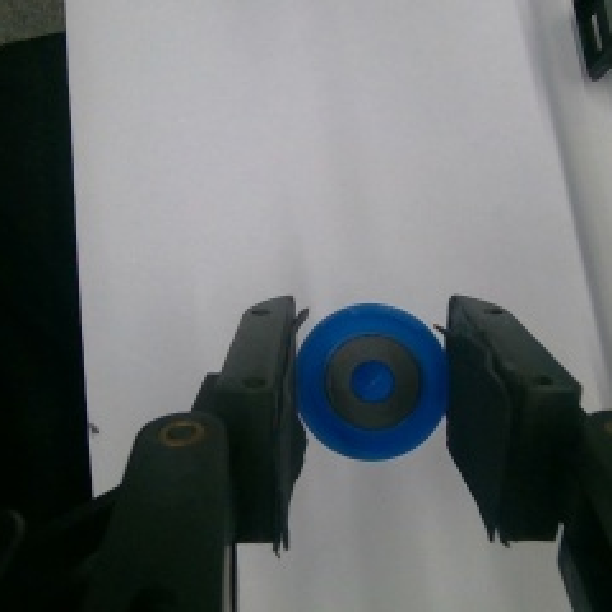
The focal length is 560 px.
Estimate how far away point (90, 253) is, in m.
0.162
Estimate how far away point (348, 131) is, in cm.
16.9
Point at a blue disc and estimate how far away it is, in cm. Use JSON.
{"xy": [371, 355], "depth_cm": 8.9}
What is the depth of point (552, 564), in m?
0.152
